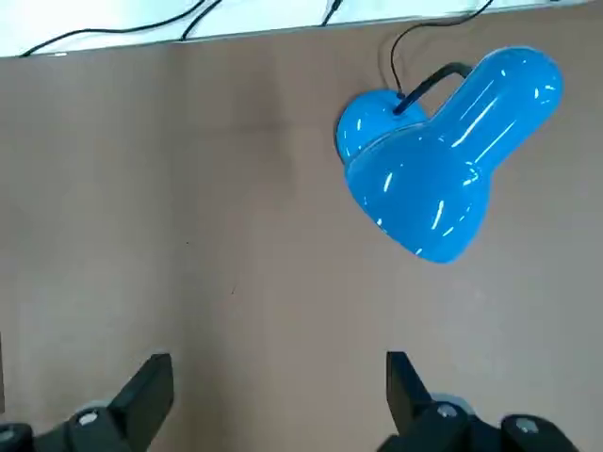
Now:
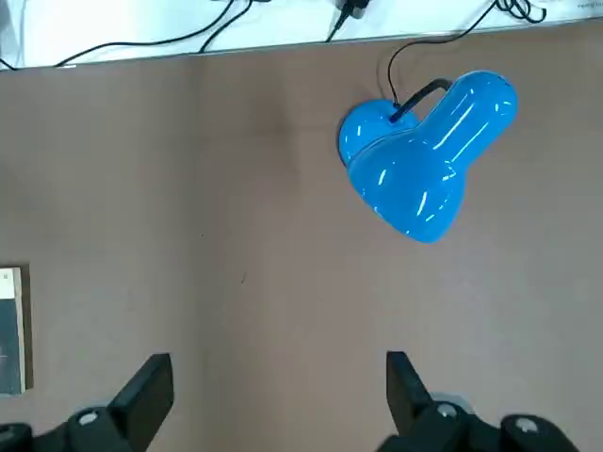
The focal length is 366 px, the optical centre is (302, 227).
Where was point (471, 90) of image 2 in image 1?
[502, 72]
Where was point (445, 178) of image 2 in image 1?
[466, 182]
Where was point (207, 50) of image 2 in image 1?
[190, 36]
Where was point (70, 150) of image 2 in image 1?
[39, 149]
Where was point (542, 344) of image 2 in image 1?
[562, 358]
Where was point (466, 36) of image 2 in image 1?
[478, 17]
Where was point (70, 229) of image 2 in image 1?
[41, 236]
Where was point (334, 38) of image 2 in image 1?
[330, 21]
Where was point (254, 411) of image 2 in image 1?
[247, 434]
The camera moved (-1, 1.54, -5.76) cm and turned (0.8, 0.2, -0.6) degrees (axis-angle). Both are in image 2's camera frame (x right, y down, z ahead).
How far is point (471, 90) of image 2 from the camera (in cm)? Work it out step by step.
In image 1: (502, 72)
Lens distortion: small
Corrected for the turn = (502, 72) rotated by (-0.8, -0.2, 0.6) degrees = (501, 80)
Disparity in x = 501 − 471 = 30 px
Pixels from centre = 501 − 302 = 199 px
Depth = (focal length × move right − pixels from centre × move ahead) / disparity = (366 × (-1) − 199 × (-5.76)) / 30 = (-366 − (-1146.24)) / 30 = 780.24 / 30 = 26.0 cm
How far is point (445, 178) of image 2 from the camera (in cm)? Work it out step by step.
In image 1: (466, 182)
Lens distortion: small
Corrected for the turn = (466, 182) rotated by (-0.8, -0.2, 0.6) degrees = (465, 189)
Disparity in x = 465 − 445 = 20 px
Pixels from centre = 465 − 302 = 163 px
Depth = (focal length × move right − pixels from centre × move ahead) / disparity = (366 × (-1) − 163 × (-5.76)) / 20 = (-366 − (-938.88)) / 20 = 572.88 / 20 = 28.6 cm
